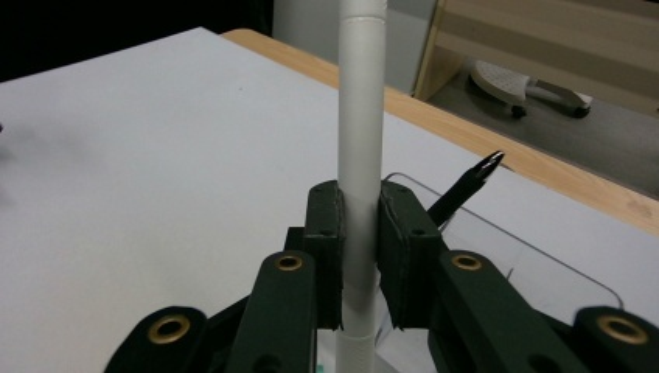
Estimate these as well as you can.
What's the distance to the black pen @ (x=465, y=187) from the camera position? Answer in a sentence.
Looking through the camera, the black pen @ (x=465, y=187) is about 17.8 centimetres away.

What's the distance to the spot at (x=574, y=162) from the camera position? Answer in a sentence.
Looking through the camera, the spot at (x=574, y=162) is about 137.4 centimetres away.

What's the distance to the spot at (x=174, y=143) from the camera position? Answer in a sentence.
Looking through the camera, the spot at (x=174, y=143) is about 37.4 centimetres away.

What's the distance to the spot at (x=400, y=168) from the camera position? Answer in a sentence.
Looking through the camera, the spot at (x=400, y=168) is about 36.9 centimetres away.

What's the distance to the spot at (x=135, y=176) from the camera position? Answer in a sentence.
Looking through the camera, the spot at (x=135, y=176) is about 33.6 centimetres away.

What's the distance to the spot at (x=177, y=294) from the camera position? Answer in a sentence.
Looking through the camera, the spot at (x=177, y=294) is about 25.0 centimetres away.

